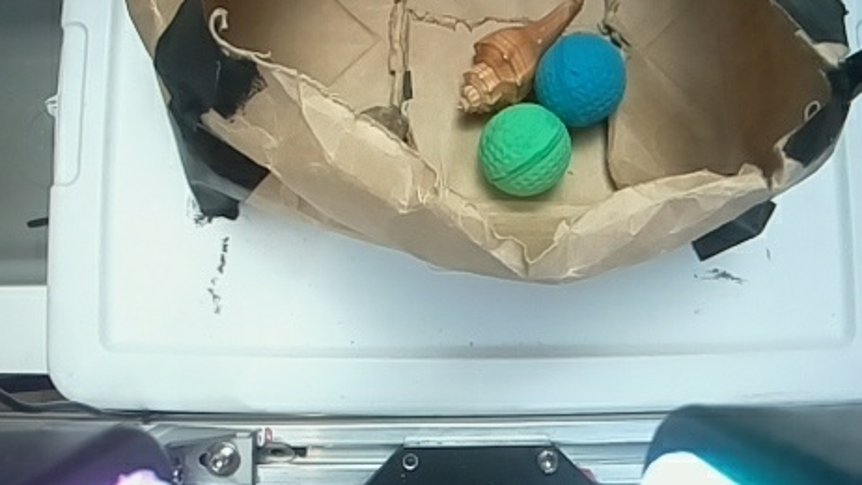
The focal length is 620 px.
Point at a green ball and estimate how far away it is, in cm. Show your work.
Location: (525, 153)
Edge pixels: (525, 105), (525, 196)
Size in pixels = 196 − 105 = 91 px
True size ≈ 3.9 cm
Depth = focal length × true size ÷ size in pixels = 620 × 3.9 ÷ 91 = 26.6 cm
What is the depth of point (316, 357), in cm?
28.2
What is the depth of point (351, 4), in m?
0.295
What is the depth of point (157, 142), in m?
0.295
